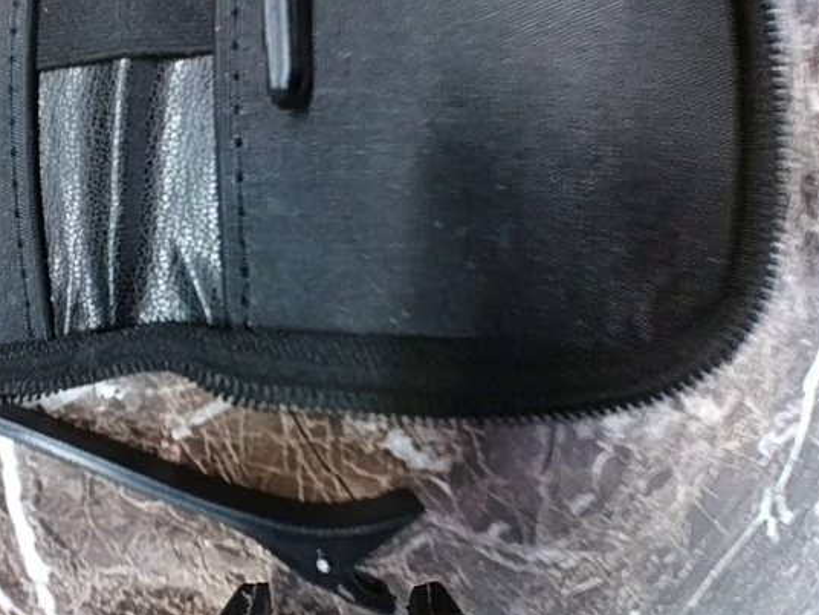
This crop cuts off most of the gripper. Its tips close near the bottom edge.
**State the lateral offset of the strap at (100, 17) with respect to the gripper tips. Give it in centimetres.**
4 to the left

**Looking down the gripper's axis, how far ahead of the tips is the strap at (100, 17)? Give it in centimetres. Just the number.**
2

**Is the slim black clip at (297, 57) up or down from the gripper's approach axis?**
up

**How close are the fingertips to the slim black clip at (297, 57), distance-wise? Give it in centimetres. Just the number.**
10

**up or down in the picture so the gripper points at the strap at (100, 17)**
up

